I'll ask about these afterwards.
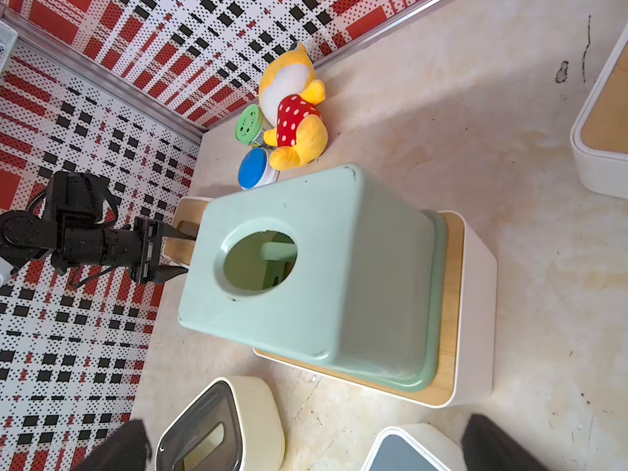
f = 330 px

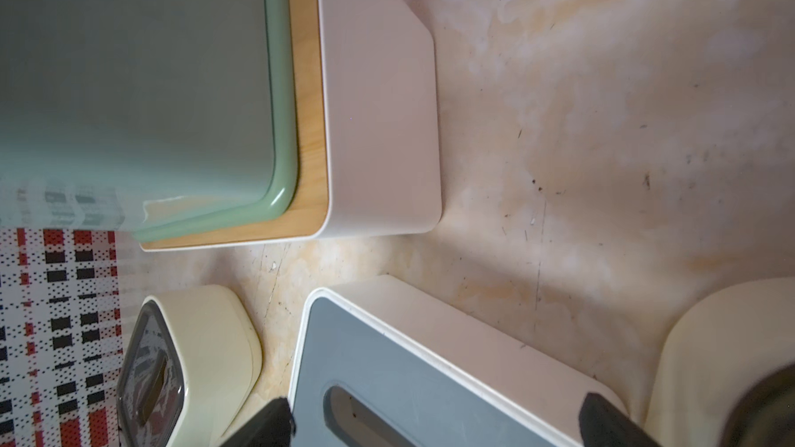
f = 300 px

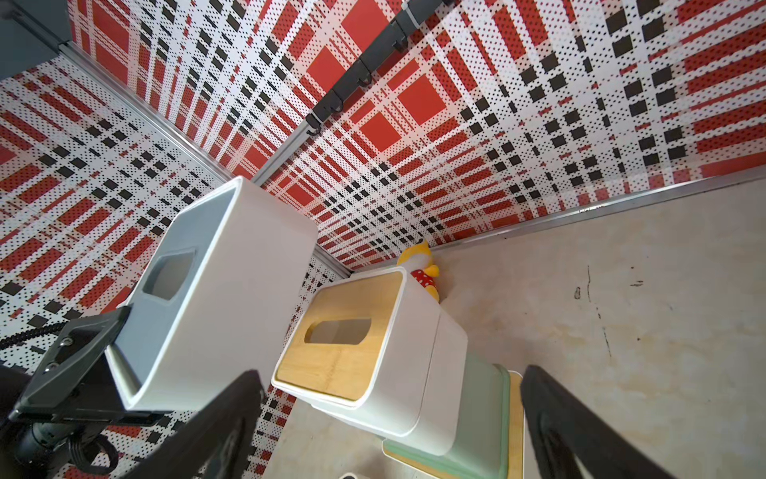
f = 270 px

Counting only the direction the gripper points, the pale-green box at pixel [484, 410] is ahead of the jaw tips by 12.5cm.
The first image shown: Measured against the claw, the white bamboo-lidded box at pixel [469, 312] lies right.
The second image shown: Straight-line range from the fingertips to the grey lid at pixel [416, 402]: 5.8cm.
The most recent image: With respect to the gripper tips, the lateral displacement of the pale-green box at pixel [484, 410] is 10.9cm to the right.
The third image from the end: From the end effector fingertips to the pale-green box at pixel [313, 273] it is 9.8cm.
